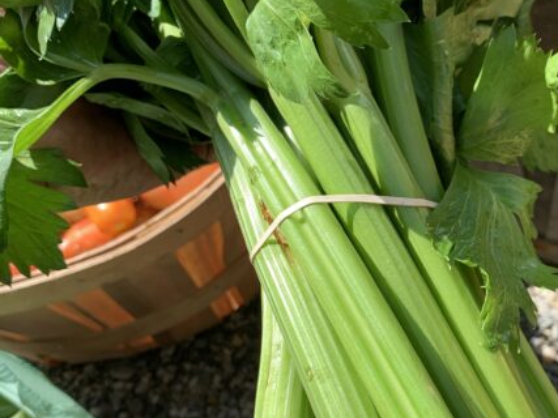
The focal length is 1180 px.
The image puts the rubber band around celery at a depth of 19.9 inches.
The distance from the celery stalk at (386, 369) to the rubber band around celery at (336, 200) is 3.0 inches.
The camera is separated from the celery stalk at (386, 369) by 19.3 inches.
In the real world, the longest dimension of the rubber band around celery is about 3.2 inches.
